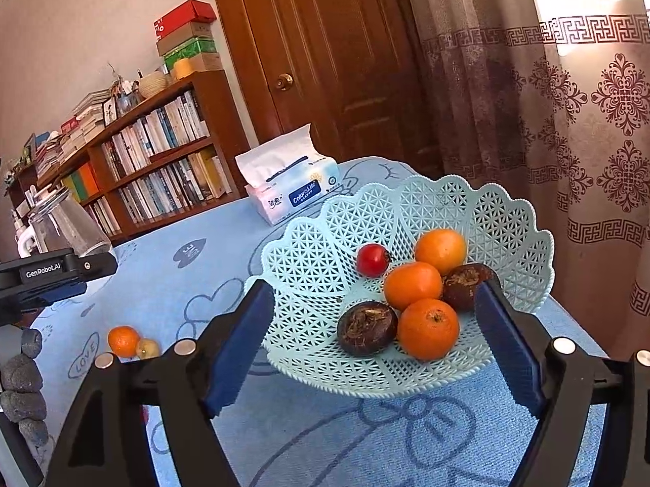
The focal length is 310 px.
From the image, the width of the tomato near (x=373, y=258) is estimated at twenty-nine millimetres.
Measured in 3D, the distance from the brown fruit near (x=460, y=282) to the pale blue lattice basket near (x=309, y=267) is one hundred thirty millimetres.
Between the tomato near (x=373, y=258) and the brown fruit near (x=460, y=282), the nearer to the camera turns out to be the brown fruit.
